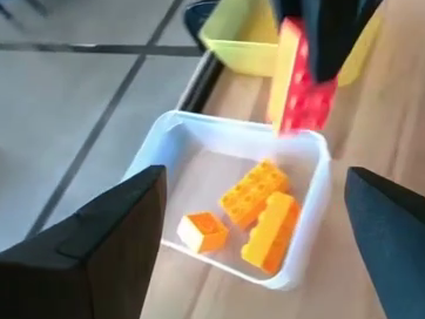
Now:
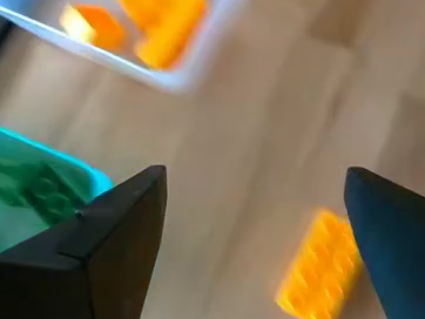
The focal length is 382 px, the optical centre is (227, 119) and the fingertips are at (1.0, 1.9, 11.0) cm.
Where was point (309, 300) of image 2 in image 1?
out of view
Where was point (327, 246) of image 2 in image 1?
out of view
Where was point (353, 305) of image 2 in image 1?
out of view
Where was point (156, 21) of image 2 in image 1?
[256, 222]
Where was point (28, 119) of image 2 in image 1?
[158, 316]
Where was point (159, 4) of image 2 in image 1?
[256, 205]
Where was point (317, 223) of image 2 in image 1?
out of view
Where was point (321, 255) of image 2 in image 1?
out of view
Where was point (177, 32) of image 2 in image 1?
[275, 231]
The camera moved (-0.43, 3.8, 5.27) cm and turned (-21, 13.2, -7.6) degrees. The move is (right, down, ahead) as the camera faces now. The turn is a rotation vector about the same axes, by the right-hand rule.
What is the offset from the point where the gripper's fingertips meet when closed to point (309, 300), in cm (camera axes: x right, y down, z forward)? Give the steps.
Match in image 1: out of view, so can't triangulate
Depth ≈ 22.5 cm
Right of the camera = (x − centre x) × depth / focal length = (309 − 227) × 22.5 / 382 = 4.8 cm
Down from the camera = (y − centre y) × depth / focal length = (300 − 119) × 22.5 / 382 = 10.7 cm
From the fingertips = (right, down, depth) − fingertips = (4.8, 10.7, 22.5) − (1.0, 1.9, 11.0) = (3.8, 8.8, 11.5) cm
Between the fingers? no
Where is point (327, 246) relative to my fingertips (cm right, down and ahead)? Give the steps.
Match in image 1: out of view, so can't triangulate
Depth ≈ 23.2 cm
Right of the camera = (x − centre x) × depth / focal length = (327 − 227) × 23.2 / 382 = 6.1 cm
Down from the camera = (y − centre y) × depth / focal length = (246 − 119) × 23.2 / 382 = 7.7 cm
From the fingertips = (right, down, depth) − fingertips = (6.1, 7.7, 23.2) − (1.0, 1.9, 11.0) = (5.1, 5.8, 12.2) cm
Between the fingers? no
